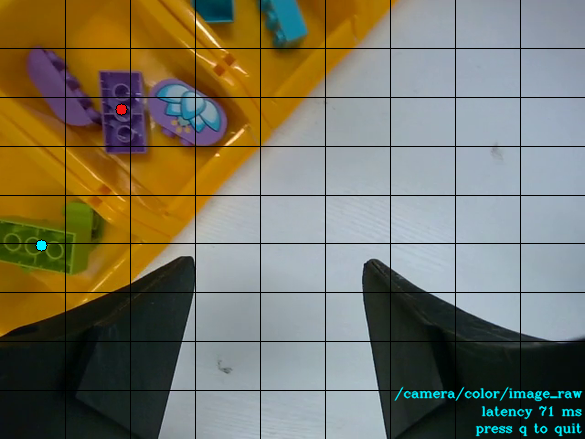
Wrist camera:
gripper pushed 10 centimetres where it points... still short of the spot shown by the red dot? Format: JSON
{"answer": true}

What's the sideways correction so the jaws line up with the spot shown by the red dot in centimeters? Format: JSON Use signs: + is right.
{"right_cm": -12.8}

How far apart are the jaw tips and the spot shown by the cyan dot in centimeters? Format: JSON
{"answer_cm": 19.4}

